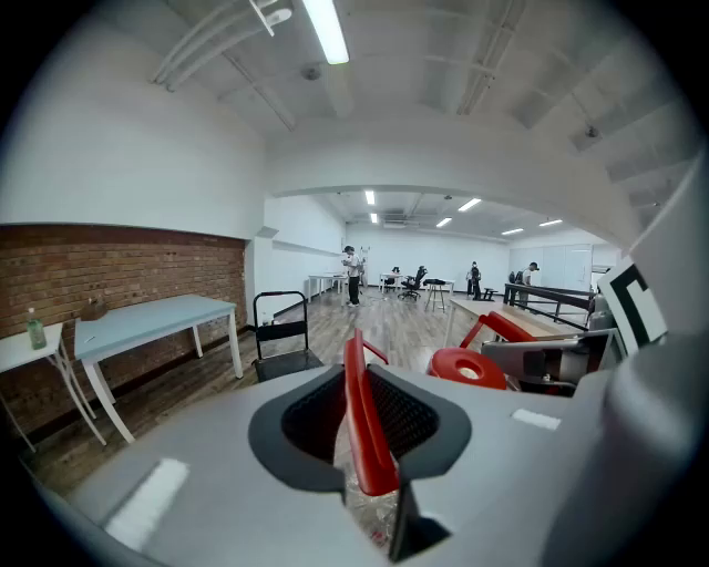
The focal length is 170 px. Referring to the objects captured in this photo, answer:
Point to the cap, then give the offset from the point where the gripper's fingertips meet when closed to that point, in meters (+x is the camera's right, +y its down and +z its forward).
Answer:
(468, 368), offset (0.103, 0.029, 0.022)

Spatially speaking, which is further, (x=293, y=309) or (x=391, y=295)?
(x=391, y=295)

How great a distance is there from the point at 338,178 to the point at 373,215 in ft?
12.450

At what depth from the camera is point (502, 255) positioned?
5.611 m

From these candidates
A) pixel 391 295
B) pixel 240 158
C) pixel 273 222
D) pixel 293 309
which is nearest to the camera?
pixel 240 158

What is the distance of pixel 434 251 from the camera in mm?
6134

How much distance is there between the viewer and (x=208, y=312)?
0.969m

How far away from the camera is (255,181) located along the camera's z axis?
6.405ft

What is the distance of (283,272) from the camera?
3.171 metres

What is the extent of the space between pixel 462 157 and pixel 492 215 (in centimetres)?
508.3

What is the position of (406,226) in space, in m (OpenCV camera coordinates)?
(2.079, -2.215, 6.200)

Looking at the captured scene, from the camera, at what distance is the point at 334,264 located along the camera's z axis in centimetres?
646.5

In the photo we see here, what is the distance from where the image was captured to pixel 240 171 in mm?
1659

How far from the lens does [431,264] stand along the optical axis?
621.2 cm

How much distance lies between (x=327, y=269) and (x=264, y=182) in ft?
12.687

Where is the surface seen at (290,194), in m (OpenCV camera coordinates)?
(-0.908, -1.293, 2.187)

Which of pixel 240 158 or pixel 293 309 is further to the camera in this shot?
pixel 293 309

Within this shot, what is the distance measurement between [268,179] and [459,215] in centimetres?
660.5
